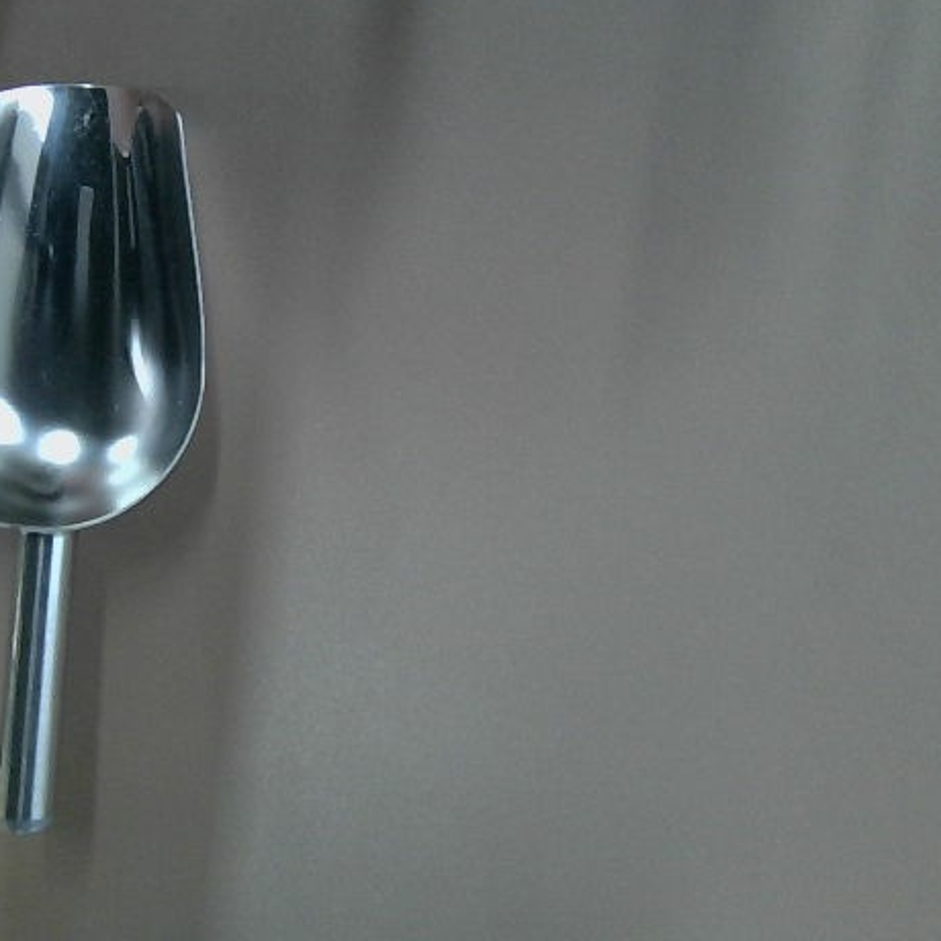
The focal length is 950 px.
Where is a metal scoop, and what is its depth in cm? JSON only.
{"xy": [52, 352], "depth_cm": 30.1}
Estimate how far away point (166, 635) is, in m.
0.345
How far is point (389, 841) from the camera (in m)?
0.350
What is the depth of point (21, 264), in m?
0.301
